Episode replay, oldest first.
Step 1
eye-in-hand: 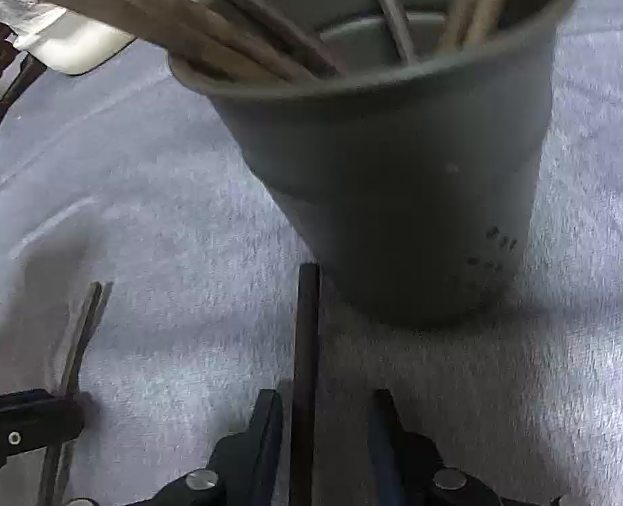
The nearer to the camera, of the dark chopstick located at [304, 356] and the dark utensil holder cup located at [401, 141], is the dark utensil holder cup.
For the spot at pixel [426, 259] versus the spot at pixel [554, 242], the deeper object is the spot at pixel [554, 242].
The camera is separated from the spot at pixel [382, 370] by 13 cm.
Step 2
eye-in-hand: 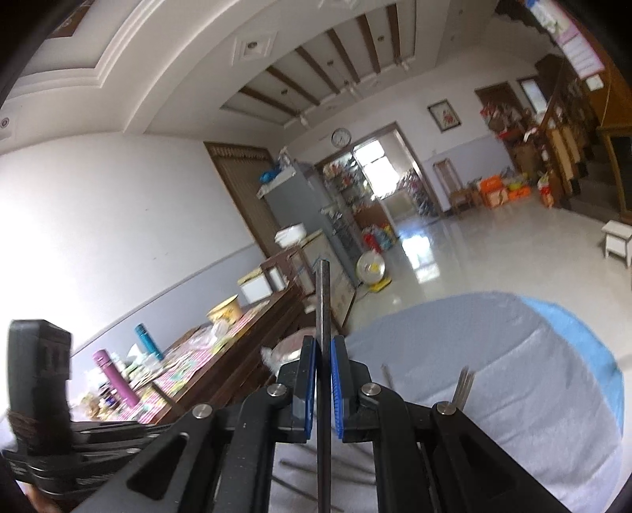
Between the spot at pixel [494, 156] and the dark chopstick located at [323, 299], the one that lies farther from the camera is the spot at pixel [494, 156].
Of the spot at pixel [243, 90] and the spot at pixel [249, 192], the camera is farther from the spot at pixel [249, 192].
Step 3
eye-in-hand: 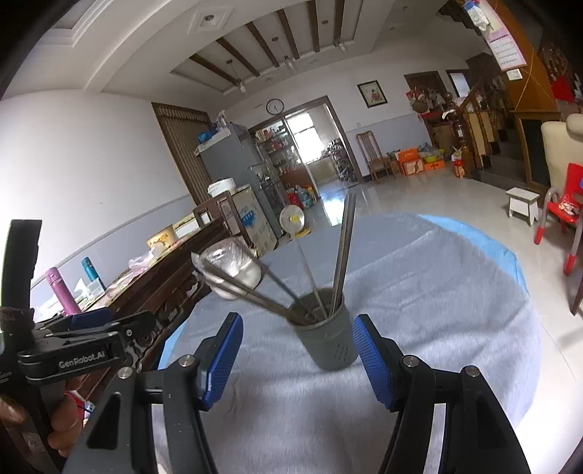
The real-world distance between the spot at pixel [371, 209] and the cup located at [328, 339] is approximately 287 cm.
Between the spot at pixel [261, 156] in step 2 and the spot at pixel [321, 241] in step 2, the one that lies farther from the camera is the spot at pixel [261, 156] in step 2.
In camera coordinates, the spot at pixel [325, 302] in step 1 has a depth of 14 cm.
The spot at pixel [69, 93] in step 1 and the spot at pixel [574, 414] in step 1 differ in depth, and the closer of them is the spot at pixel [574, 414] in step 1.
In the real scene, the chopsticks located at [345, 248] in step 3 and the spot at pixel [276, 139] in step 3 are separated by 482 cm, point to point.
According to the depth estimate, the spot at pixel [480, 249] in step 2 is 225 cm from the camera.
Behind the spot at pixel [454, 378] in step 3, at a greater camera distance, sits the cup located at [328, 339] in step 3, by 20 cm.
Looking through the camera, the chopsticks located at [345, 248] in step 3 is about 27 cm away.
